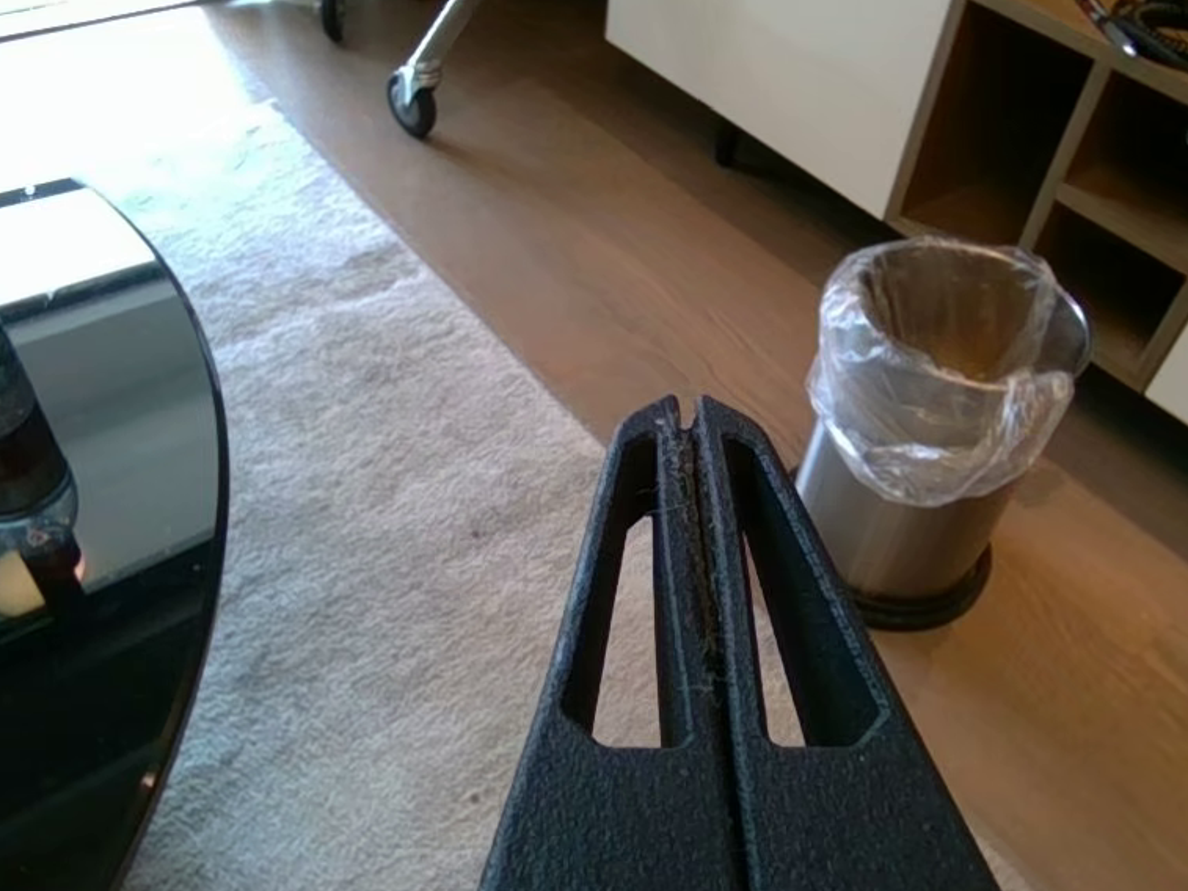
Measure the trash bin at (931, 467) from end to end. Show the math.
Real size ~ 37.0 cm
Opposite edges: (903, 630), (970, 243)
Size in the image = sqrt((970 - 903)**2 + (630 - 243)**2) = 393 px
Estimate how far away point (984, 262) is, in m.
0.90
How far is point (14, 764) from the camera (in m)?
0.37
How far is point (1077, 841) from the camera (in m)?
0.87
